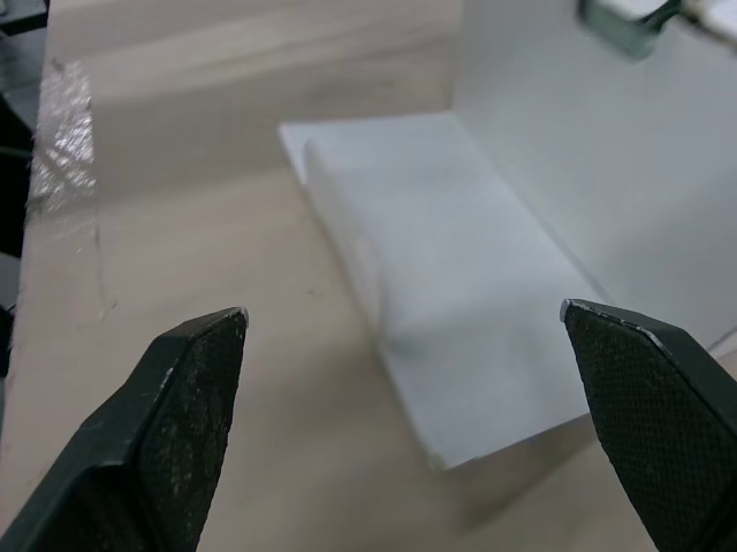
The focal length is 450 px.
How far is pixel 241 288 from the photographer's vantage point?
140 mm

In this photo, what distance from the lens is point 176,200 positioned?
165mm

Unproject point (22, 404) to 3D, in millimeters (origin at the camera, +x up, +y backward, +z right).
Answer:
(-35, -120, -95)

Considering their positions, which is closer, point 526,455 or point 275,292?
point 526,455

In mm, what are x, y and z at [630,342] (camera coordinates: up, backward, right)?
(-11, -77, 45)

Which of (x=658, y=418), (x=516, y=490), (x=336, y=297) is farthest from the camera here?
(x=336, y=297)

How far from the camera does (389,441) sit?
11.0 centimetres

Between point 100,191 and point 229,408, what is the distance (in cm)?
12.7

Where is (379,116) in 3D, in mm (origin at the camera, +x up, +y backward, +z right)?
(68, -190, 4)

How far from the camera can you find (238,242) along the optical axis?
15.2 centimetres

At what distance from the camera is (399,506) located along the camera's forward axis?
0.101m

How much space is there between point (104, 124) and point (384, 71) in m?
0.127

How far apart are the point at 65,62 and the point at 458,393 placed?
24.8cm

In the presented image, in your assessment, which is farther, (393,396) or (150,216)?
(150,216)

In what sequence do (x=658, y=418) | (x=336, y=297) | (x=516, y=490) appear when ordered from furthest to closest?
(x=336, y=297) > (x=516, y=490) > (x=658, y=418)

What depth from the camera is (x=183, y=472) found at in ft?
0.218

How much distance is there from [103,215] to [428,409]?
0.442 feet

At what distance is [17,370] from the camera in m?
0.127

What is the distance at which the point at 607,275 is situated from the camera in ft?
0.441

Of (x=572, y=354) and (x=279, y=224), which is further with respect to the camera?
(x=279, y=224)

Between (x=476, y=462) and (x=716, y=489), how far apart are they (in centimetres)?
5.6

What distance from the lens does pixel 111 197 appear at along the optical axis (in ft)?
0.551
